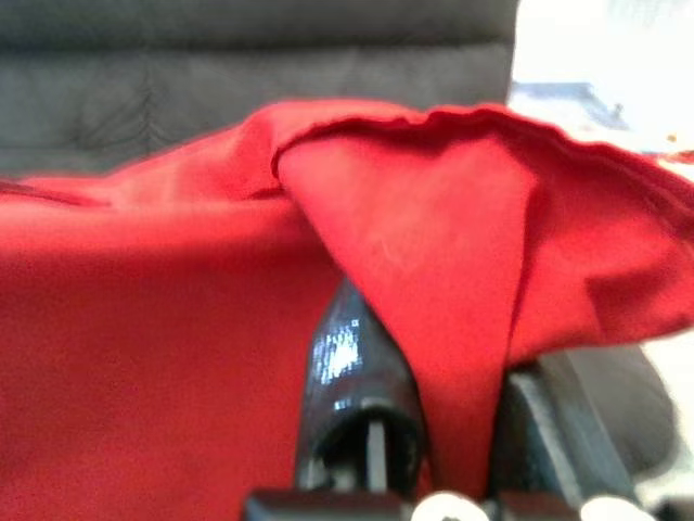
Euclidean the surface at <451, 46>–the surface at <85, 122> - 733 mm
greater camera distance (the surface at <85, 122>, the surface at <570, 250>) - the surface at <85, 122>
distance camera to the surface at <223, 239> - 88 mm
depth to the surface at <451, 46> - 795 mm
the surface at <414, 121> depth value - 71 mm
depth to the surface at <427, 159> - 71 mm
